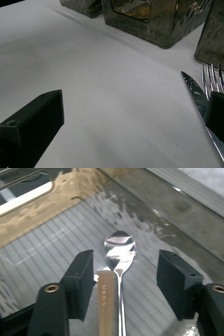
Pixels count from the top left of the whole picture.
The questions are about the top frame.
point (181, 130) distance to camera (metres) = 0.137
farthest of the knife near (197, 98) and point (175, 29) = point (175, 29)
the fork near (211, 78) camera depth (metres) = 0.174
